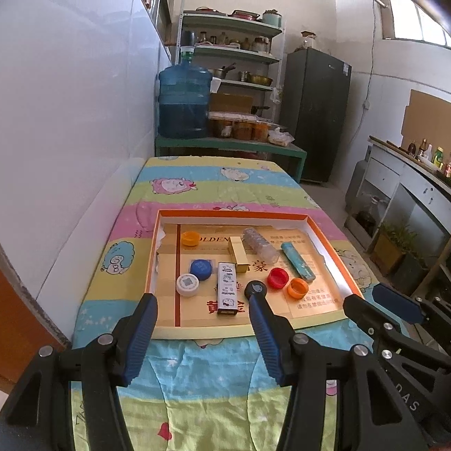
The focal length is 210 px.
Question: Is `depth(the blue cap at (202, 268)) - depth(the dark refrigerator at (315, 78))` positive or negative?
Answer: negative

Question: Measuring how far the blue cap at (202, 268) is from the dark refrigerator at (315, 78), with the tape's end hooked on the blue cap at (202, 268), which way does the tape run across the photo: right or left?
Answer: right

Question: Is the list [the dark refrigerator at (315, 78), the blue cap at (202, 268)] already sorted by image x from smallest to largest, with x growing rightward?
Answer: no

